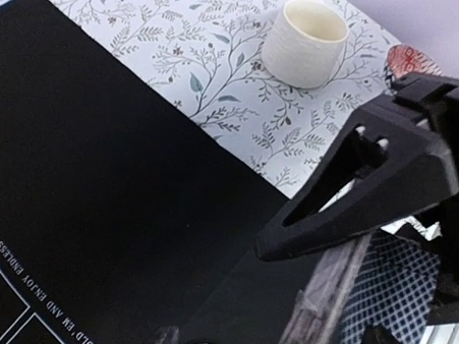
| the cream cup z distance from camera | 15.2 inches. |
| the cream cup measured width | 3.9 inches. |
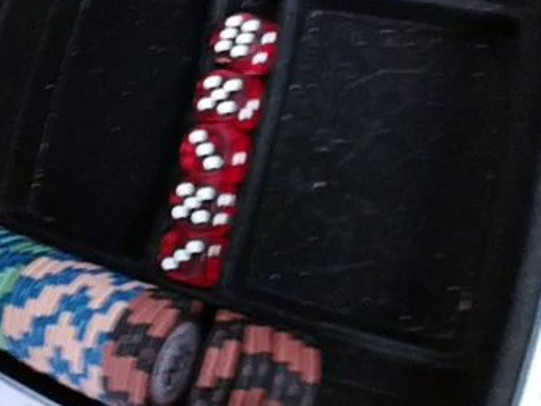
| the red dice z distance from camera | 6.4 inches. |
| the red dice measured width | 0.8 inches. |
